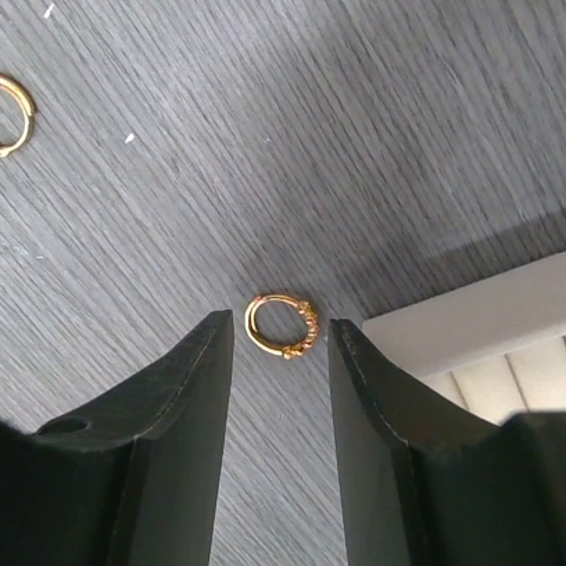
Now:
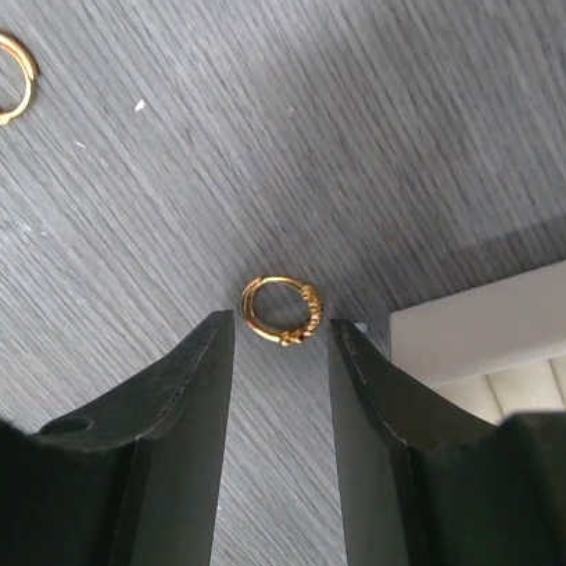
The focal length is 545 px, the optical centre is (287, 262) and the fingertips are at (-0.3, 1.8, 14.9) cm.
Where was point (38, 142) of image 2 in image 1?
[35, 172]
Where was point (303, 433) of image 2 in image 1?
[288, 437]
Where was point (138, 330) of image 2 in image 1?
[130, 345]
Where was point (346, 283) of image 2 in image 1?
[322, 295]
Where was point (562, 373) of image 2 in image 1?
[518, 368]
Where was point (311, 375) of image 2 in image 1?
[293, 381]
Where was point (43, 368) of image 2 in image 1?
[39, 384]
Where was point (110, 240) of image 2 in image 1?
[103, 262]
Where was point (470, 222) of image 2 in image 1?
[432, 236]
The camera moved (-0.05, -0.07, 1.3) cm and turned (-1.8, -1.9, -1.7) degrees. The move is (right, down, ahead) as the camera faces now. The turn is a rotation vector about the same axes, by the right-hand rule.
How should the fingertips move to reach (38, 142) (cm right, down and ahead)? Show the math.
Same point in image 1: (35, 172)
Lens distortion: small
Corrected for the turn = (35, 172) rotated by (1.8, 1.9, 1.7) degrees = (58, 149)
Shift in x = 58 - 38 = 20 px
Pixels from centre = 58 - 287 = -229 px
Depth = (focal length × move right - pixels from centre × move ahead) / shift = (545 × (-0.05) - (-229) × 1.3) / 20 = (-27.25 - (-297.7)) / 20 = 270.45 / 20 = 13.5 cm
Right of the camera = (x - centre x) × depth / focal length = (38 - 287) × 13.5 / 545 = -6.2 cm
Down from the camera = (y - centre y) × depth / focal length = (142 - 262) × 13.5 / 545 = -3.0 cm
From the fingertips = (right, down, depth) - fingertips = (-6.2, -3.0, 13.5) - (-0.3, 1.8, 14.9) = (-5.9, -4.8, -1.4) cm
Between the fingers? no
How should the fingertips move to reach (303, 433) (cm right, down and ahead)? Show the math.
Same point in image 1: (288, 437)
Lens distortion: small
Corrected for the turn = (288, 437) rotated by (1.8, 1.9, 1.7) degrees = (301, 419)
Shift in y = 419 - 433 = -14 px
Pixels from centre = 419 - 262 = 157 px
Depth = (focal length × move down - pixels from centre × move ahead) / shift = (545 × (-0.07) - 157 × 1.3) / (-14) = (-38.15 - 204.1) / (-14) = -242.25 / (-14) = 17.3 cm
Right of the camera = (x - centre x) × depth / focal length = (303 - 287) × 17.3 / 545 = 0.5 cm
Down from the camera = (y - centre y) × depth / focal length = (433 - 262) × 17.3 / 545 = 5.4 cm
From the fingertips = (right, down, depth) - fingertips = (0.5, 5.4, 17.3) - (-0.3, 1.8, 14.9) = (0.8, 3.6, 2.4) cm
Between the fingers? no
